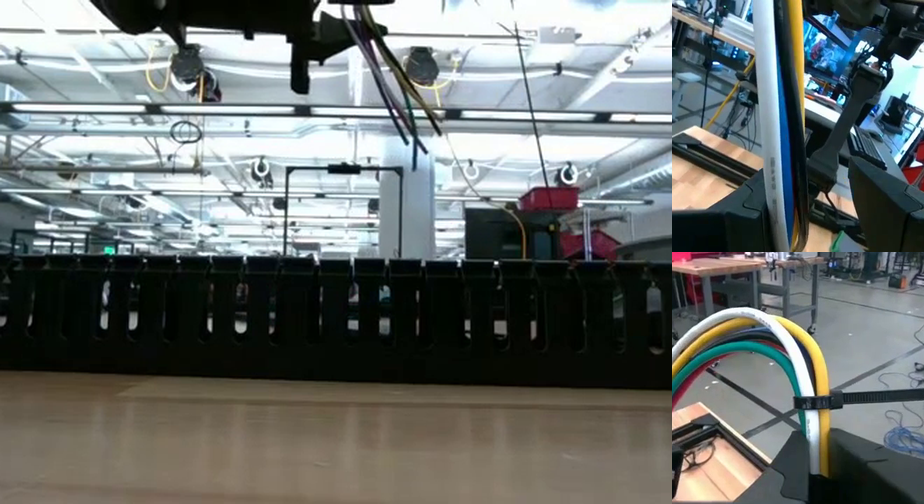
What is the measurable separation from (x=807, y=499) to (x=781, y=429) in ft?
7.009

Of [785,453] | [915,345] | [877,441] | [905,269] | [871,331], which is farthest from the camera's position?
[905,269]

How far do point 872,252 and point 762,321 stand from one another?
6896mm

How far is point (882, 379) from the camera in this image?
9.434ft

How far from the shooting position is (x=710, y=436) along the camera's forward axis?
745 mm

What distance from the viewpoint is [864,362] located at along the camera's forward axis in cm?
325.4

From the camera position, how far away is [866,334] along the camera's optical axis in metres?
4.044

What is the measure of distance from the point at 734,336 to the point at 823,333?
398.8cm

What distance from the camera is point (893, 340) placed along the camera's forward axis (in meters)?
3.836

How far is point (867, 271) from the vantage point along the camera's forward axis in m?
6.478

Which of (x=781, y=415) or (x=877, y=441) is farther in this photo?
(x=781, y=415)

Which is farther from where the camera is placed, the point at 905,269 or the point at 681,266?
the point at 905,269

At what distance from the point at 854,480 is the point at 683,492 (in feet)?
2.050

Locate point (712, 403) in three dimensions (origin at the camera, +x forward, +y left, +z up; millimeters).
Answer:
(2476, 760, -227)

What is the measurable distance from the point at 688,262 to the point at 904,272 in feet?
15.736

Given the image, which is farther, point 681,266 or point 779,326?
point 681,266

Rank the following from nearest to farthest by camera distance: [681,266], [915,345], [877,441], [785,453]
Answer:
[785,453], [877,441], [681,266], [915,345]

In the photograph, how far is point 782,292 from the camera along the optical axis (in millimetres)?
3480

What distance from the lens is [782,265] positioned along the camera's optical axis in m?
3.304

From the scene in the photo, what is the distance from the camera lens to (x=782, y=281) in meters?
3.622

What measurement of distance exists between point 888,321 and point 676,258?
3.109 m

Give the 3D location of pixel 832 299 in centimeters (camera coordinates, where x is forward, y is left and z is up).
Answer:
(571.5, -66.2, 153.3)

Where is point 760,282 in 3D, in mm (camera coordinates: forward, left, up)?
(3595, 470, 1185)
